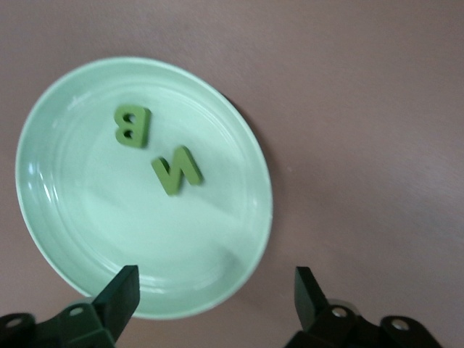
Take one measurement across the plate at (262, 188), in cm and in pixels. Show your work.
Actual size ≈ 19.7 cm
Opposite edges: (21, 135), (268, 239)
Size in pixels = sqrt((268 - 21)^2 + (239 - 135)^2) = 268 px
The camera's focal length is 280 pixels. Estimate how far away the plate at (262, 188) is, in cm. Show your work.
Distance = focal length * actual size / size in pixels = 280 * 19.7 / 268 = 20.6 cm
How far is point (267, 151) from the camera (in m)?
0.212
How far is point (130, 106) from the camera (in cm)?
20.9
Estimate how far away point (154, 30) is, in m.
0.203
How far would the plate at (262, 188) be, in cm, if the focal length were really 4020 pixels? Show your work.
Distance = focal length * actual size / size in pixels = 4020 * 19.7 / 268 = 295.5 cm
